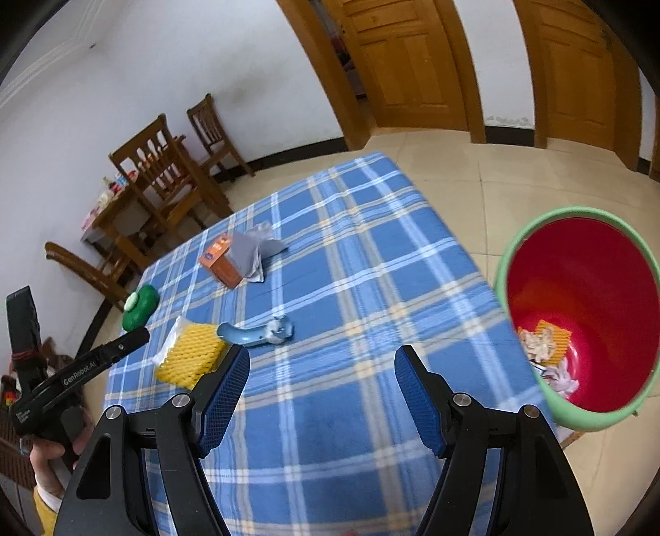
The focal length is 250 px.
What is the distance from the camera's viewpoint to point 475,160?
1138 millimetres

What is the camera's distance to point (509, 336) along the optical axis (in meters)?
0.14

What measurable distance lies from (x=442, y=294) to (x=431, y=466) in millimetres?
128

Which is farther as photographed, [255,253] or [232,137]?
[232,137]

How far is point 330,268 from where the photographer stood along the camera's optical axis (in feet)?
0.83

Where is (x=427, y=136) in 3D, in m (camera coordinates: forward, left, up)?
(1.472, -0.717, 1.018)

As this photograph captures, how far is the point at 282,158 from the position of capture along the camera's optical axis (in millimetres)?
1993

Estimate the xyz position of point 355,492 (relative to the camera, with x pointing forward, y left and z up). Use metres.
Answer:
(0.122, -0.020, -0.135)

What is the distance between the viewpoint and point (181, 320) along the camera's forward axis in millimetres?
254

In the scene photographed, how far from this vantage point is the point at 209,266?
27.0 cm

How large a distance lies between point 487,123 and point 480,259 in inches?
40.81

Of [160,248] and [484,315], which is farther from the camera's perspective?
[160,248]

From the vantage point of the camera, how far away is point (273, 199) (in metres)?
0.41

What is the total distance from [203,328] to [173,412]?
199 mm

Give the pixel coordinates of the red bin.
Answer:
[578,313]

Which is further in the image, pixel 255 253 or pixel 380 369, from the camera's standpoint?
pixel 255 253

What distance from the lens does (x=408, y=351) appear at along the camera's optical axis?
105mm

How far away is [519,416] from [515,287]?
10.81 inches
